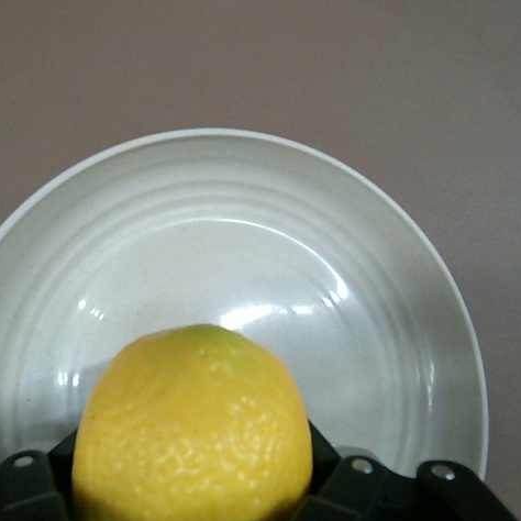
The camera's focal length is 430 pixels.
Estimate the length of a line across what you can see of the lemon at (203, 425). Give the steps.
Real span: about 6.4 cm
Endpoints: (79, 425), (308, 425)
Span in the image = 308 - 79 = 229 px
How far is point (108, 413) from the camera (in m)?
0.111
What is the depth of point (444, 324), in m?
0.173
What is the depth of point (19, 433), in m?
0.140
